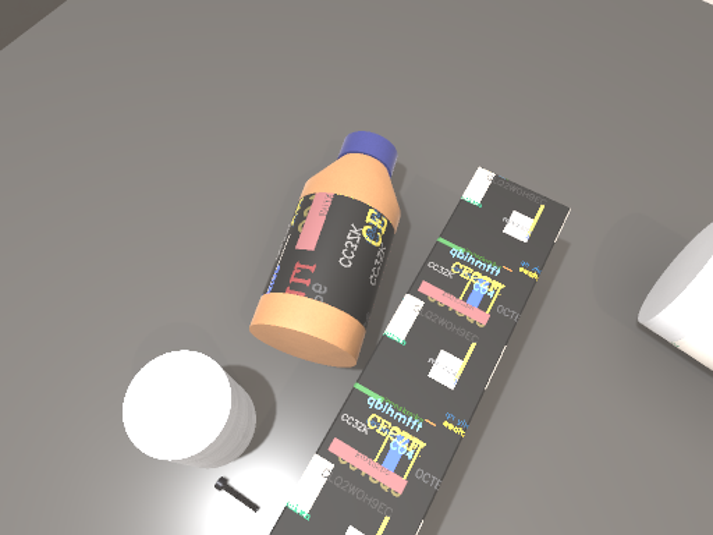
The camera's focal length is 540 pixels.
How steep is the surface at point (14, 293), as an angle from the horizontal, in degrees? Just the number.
0
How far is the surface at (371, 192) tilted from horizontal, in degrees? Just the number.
26
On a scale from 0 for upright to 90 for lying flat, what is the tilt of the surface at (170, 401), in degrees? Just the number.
90
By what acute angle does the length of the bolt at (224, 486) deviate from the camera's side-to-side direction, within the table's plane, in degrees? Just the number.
32
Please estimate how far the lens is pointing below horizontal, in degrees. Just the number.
66
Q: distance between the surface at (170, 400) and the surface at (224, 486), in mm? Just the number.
60
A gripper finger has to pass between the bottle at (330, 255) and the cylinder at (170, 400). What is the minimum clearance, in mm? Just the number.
21
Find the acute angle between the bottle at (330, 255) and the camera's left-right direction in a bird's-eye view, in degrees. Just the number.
73
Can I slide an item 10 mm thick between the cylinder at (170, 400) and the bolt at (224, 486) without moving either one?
no
